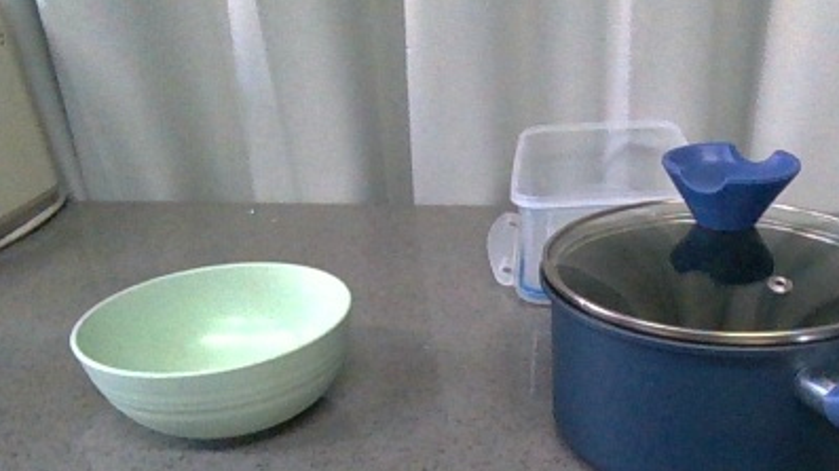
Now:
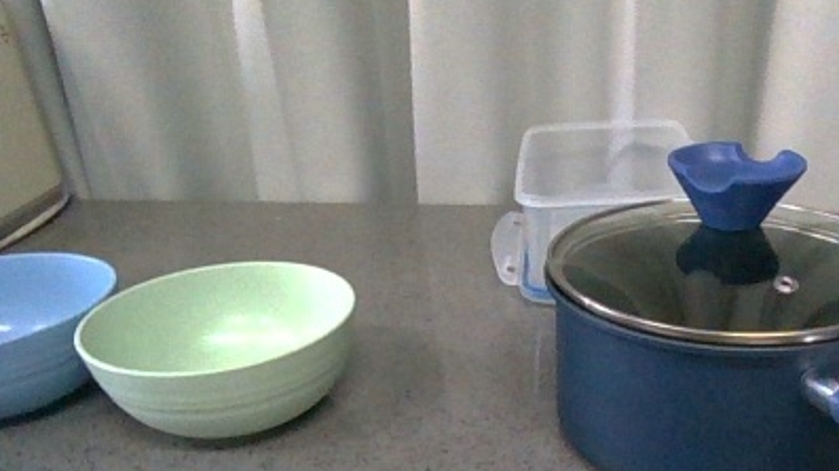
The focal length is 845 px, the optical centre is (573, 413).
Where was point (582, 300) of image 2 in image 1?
[577, 301]
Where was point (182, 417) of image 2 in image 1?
[178, 417]
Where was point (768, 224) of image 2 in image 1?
[762, 225]
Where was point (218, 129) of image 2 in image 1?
[215, 131]
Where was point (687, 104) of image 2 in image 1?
[683, 105]
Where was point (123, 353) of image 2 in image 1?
[119, 354]
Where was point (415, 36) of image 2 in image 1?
[411, 38]
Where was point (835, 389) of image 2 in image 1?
[829, 388]
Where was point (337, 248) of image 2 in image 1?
[333, 249]
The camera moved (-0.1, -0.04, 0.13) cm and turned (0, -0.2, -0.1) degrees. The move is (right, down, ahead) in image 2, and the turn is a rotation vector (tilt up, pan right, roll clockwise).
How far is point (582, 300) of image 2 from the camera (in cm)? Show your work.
Match in image 1: (577, 301)
Lens distortion: small
Corrected for the turn = (577, 301) rotated by (0, 0.2, 0.1) degrees = (580, 301)
Disparity in x = 580 - 582 = -2 px, too small to triangulate
Estimated depth ≈ 36.7 cm
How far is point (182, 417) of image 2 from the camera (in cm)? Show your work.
Match in image 1: (178, 417)
Lens distortion: small
Corrected for the turn = (178, 417) rotated by (0, 0.2, 0.1) degrees = (182, 416)
Disparity in y = 416 - 417 = -1 px, too small to triangulate
Estimated depth ≈ 39.6 cm
